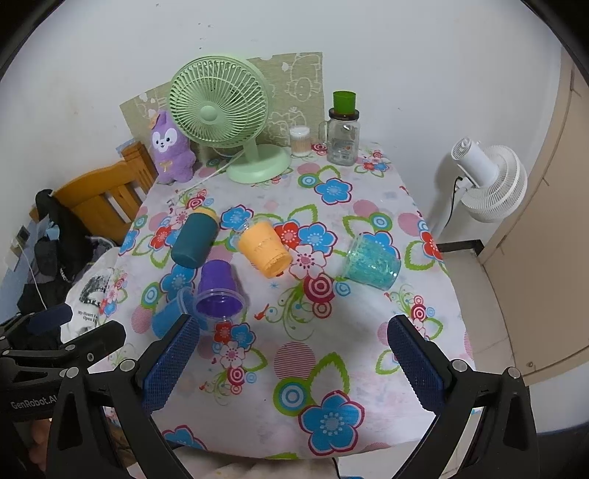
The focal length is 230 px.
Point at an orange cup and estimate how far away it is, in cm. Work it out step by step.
Pixel: (260, 245)
Edge pixels: (250, 261), (277, 235)
Size in pixels = √((277 − 250)² + (261 − 235)²) = 37 px
Physical size ≈ 5.9 cm
Depth = focal length × physical size / size in pixels = 230 × 5.9 / 37 = 36.7 cm
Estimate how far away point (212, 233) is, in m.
0.412
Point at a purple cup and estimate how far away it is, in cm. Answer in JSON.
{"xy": [213, 290], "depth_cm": 28.6}
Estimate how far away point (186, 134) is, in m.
0.414
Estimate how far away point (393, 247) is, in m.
0.384
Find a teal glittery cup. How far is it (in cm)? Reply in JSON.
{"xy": [369, 263], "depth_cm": 30.5}
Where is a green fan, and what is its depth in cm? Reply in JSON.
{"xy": [219, 100], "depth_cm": 32.2}
